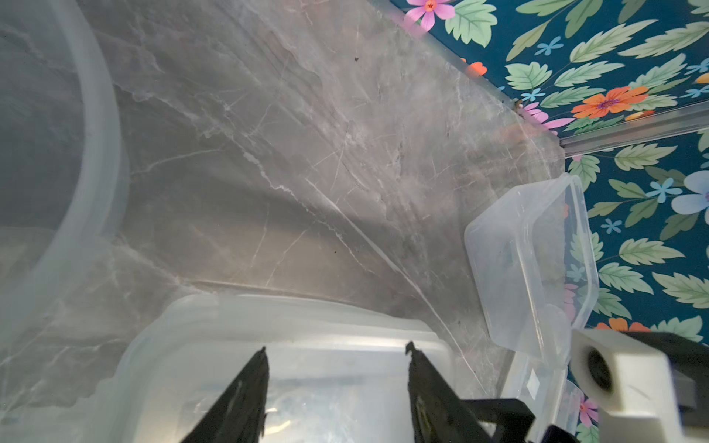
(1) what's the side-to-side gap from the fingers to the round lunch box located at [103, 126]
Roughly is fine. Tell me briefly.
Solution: Probably 12 cm left.
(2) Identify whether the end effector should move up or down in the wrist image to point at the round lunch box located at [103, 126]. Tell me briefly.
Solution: Up, in its own frame.
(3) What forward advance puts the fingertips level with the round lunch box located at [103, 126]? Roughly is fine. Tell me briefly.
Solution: That'd be 7 cm.
